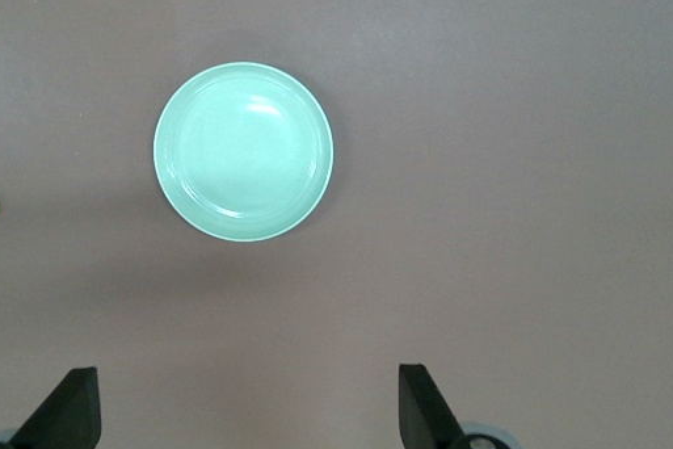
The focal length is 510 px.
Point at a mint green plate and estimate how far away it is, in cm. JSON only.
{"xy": [243, 138], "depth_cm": 57.8}
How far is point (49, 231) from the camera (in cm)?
60.2
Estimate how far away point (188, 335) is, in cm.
62.1
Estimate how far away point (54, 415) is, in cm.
12.1
